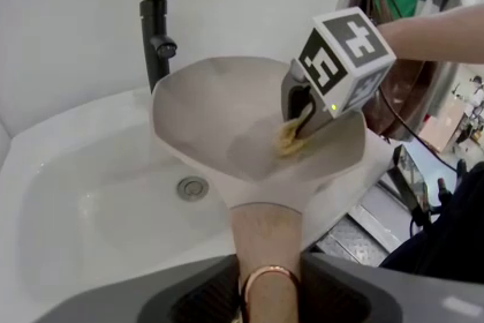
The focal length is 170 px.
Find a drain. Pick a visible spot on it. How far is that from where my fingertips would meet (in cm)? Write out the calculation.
Where the fingertips would meet: pixel (274, 253), depth: about 11.0 cm
Drain: pixel (194, 187), depth: about 32.2 cm
Ahead = object depth - fingertip depth = 32.2 - 11.0 = 21.2 cm
Right of the fingertips: about -14.1 cm
Down from the fingertips: about -2.6 cm
Distance = sqrt(ahead^2 + right^2 + down^2) = sqrt(21.2^2 + (-14.1)^2 + (-2.6)^2) = 25.6 cm
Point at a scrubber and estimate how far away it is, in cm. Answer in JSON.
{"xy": [287, 134], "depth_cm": 28.2}
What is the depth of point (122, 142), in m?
0.253
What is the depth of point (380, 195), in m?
0.992
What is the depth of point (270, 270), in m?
0.085
